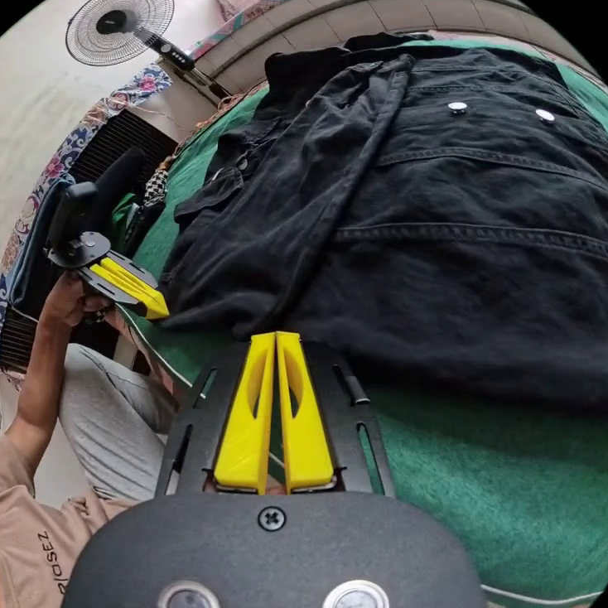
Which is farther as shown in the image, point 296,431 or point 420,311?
point 420,311

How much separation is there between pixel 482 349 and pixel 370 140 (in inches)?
8.52

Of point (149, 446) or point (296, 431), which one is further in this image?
point (149, 446)

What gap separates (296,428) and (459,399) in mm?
102

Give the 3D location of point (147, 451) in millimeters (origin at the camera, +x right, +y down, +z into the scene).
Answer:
(-253, 232, 271)

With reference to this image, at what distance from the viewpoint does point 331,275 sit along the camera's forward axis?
18.2cm

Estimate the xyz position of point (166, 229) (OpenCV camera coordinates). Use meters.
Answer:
(-0.327, -0.191, 0.496)

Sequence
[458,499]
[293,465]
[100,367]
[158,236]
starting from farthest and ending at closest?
[158,236] > [100,367] > [458,499] > [293,465]

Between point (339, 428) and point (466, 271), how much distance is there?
0.409ft

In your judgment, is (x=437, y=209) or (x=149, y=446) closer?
(x=437, y=209)

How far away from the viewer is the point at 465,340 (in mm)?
113

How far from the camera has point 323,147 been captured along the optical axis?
23.0cm

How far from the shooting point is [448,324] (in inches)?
4.86

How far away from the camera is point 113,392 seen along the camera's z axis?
0.959 ft

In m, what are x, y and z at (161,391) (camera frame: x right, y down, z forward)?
(-0.264, 0.155, 0.358)

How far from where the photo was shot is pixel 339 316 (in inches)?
6.45

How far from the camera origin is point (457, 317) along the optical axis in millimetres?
122

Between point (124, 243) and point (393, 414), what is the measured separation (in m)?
0.771

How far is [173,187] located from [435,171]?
771 mm

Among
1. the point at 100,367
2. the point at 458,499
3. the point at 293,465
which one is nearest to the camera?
the point at 293,465

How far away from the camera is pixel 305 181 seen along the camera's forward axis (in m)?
0.230

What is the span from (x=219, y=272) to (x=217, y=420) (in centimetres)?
19.3

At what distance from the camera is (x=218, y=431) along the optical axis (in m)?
0.064
